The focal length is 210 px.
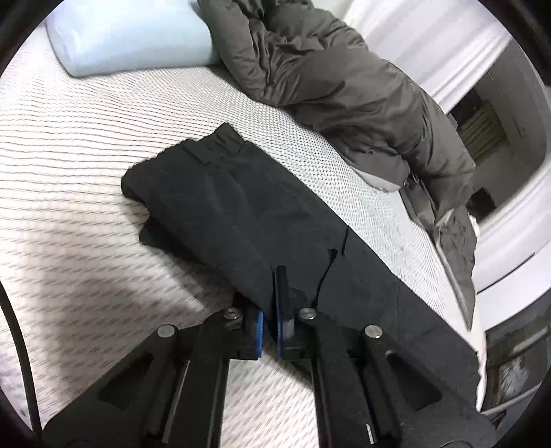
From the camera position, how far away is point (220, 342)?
2.50 inches

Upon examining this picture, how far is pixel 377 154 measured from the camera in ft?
1.464

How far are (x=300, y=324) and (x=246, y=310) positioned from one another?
2.6 cm

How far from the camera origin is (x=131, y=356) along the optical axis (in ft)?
0.167

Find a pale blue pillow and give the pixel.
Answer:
(131,34)

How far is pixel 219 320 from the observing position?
0.077m

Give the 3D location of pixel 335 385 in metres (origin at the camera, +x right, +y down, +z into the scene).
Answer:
(0.018, 0.046, 0.045)

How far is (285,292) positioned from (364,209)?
1.032ft

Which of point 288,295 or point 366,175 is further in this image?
point 366,175

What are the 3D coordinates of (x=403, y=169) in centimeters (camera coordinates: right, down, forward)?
(36.4, -15.1, 48.7)

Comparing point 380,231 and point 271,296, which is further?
point 380,231

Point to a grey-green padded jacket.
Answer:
[344,89]

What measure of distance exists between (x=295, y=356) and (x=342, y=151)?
47.6 centimetres

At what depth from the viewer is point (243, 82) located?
15.21 inches

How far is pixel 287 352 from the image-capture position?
2.68 inches

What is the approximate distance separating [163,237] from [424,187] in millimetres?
731

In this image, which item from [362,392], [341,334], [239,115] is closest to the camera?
[362,392]

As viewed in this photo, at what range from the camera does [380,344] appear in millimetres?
60

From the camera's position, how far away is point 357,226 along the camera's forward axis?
1.022 ft

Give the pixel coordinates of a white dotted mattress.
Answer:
(69, 172)
